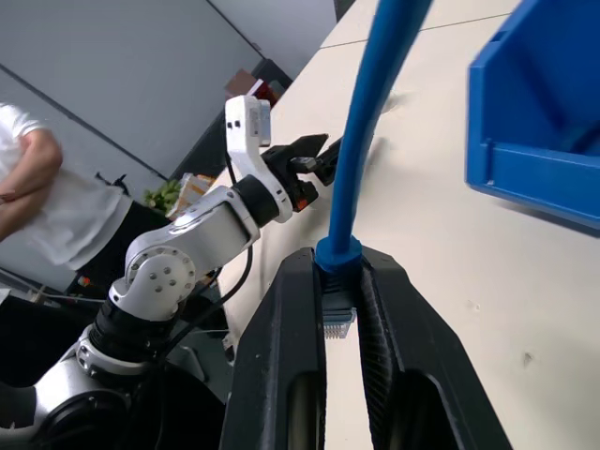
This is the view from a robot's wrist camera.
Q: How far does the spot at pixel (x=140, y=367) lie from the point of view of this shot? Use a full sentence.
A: In camera coordinates, the spot at pixel (x=140, y=367) has a depth of 31.3 cm.
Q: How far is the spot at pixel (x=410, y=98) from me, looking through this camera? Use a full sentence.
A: In camera coordinates, the spot at pixel (x=410, y=98) has a depth of 37.4 cm.
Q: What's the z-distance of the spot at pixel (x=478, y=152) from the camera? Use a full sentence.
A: The distance between the camera and the spot at pixel (x=478, y=152) comes out to 18.5 cm.
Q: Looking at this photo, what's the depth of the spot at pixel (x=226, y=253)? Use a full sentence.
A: Along the camera's viewing axis, the spot at pixel (x=226, y=253) is 32.9 cm out.
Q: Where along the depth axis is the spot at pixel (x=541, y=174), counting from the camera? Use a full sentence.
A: The estimated depth of the spot at pixel (x=541, y=174) from the camera is 16.0 cm.
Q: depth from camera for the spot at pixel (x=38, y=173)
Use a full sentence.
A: The distance from the camera to the spot at pixel (x=38, y=173) is 91.8 cm.
